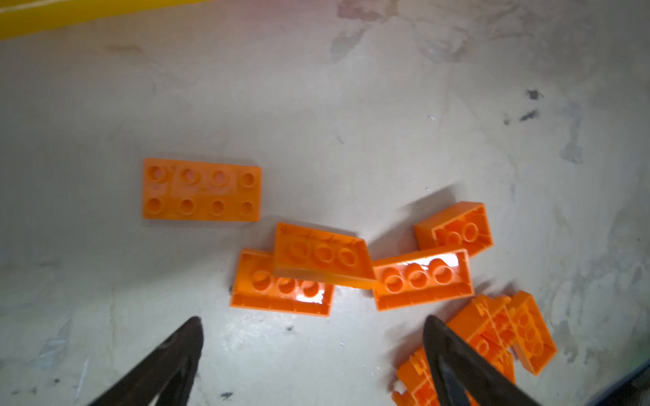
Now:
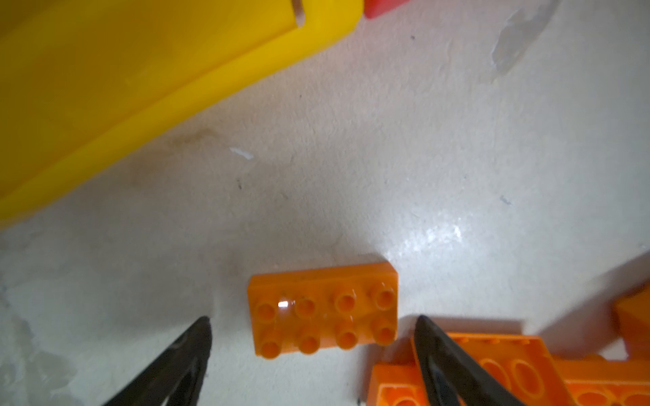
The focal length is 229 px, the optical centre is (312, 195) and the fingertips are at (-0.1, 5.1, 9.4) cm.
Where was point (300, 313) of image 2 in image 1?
[182, 184]
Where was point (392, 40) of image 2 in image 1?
[269, 24]
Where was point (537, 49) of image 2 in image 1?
[354, 53]
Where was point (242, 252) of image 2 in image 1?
[145, 140]
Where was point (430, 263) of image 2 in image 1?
[290, 176]
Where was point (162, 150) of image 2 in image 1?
[97, 51]
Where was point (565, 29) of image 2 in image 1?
[369, 46]
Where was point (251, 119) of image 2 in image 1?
[168, 47]
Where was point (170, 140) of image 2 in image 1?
[106, 45]
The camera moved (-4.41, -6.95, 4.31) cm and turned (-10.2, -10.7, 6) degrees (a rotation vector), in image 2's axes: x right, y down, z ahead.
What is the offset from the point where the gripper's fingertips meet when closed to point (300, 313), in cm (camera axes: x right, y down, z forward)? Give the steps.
Match in image 1: (182, 184)
Lens distortion: small
Without the rotation = (182, 184) rotated by (10.2, 10.7, -6) degrees = (229, 156)
Parallax in y = 156 − 313 = -157 px
Pixels from centre = 156 − 195 = -39 px
Depth = (focal length × move down − pixels from centre × move ahead) / parallax = (229 × (-6.95) − (-39) × 4.31) / (-157) = (-1591.55 − (-168.09)) / (-157) = -1423.46 / (-157) = 9.1 cm
Right of the camera ≈ -0.5 cm
Down from the camera ≈ 4.4 cm
Offset = (right, down, depth) − fingertips = (-0.5, 4.4, 9.1) − (-0.1, 5.1, 9.4) = (-0.4, -0.7, -0.3) cm
Between the fingers? yes
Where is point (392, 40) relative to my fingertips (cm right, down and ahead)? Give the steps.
Match in image 1: (269, 24)
Lens distortion: small
Without the rotation = (269, 24) rotated by (10.2, 10.7, -6) degrees = (286, -39)
Parallax in x = 286 − 392 = -106 px
Pixels from centre = 286 − 312 = -26 px
Depth = (focal length × move right − pixels from centre × move ahead) / parallax = (229 × (-4.41) − (-26) × 4.31) / (-106) = (-1009.89 − (-112.06)) / (-106) = -897.83 / (-106) = 8.5 cm
Right of the camera ≈ 3.0 cm
Down from the camera ≈ -5.4 cm
Offset = (right, down, depth) − fingertips = (3.0, -5.4, 8.5) − (-0.1, 5.1, 9.4) = (3.1, -10.5, -0.9) cm
Between the fingers? no
